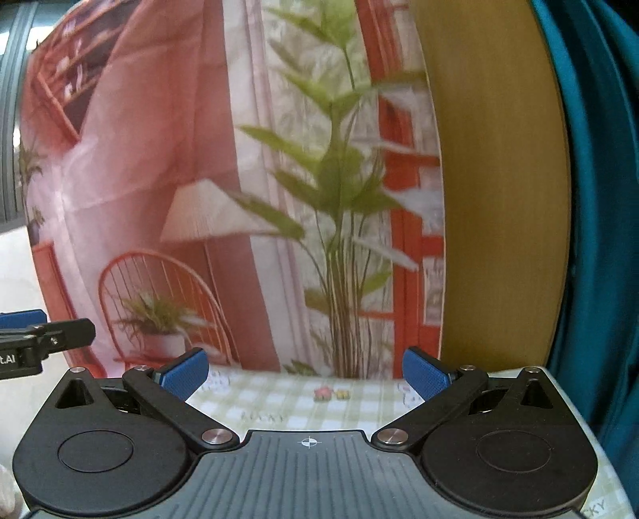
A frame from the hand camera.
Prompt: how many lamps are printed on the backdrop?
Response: there is one lamp printed on it.

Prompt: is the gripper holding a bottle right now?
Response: no, there's nothing between its fingers.

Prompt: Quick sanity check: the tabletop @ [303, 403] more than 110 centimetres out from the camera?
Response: no

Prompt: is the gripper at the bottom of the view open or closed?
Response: it's open, with its two fingers spread wide apart.

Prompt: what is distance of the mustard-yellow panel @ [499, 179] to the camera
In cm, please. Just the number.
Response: 48.1

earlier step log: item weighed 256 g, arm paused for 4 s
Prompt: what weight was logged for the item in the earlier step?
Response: the item's weight was logged as 256 g.

